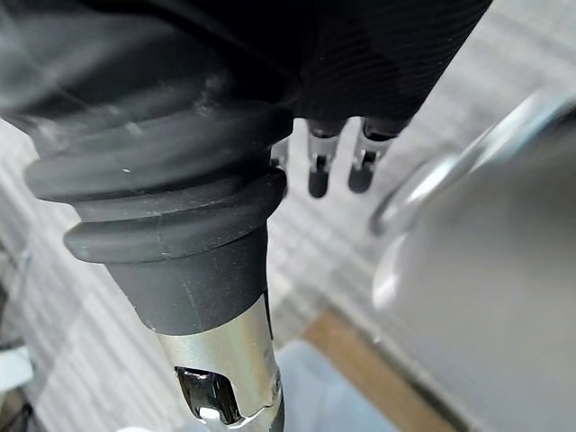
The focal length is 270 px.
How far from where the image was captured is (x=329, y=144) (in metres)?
0.186

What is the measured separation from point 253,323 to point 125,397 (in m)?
1.164

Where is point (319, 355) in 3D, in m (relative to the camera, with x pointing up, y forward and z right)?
(-0.255, 0.537, 0.078)

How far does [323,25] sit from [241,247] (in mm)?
56

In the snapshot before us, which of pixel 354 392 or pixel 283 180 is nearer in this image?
pixel 283 180

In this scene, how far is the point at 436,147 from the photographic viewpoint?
0.499 m

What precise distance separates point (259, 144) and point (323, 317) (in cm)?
61.7

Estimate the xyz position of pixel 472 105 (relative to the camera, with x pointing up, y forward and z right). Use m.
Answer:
(0.212, 0.472, 0.339)

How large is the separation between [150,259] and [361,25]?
7.5 centimetres

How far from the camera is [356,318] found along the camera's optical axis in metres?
0.595

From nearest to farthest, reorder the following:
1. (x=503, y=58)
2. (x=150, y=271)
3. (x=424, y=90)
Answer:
(x=150, y=271) < (x=424, y=90) < (x=503, y=58)

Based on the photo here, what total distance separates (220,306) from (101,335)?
111.8cm

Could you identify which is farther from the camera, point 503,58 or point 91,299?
point 91,299

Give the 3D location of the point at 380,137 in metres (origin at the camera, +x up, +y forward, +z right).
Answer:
(0.056, 0.168, 0.062)

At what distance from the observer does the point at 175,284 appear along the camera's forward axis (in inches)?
2.64

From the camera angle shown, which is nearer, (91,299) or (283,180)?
(283,180)

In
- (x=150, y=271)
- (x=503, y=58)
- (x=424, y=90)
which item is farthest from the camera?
(x=503, y=58)

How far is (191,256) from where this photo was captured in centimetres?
6.4

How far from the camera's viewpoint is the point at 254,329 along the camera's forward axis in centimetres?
8.3

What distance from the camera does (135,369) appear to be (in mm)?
909

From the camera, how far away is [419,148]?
0.508 meters

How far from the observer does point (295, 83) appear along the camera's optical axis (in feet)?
0.215

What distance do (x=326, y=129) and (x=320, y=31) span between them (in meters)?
0.070
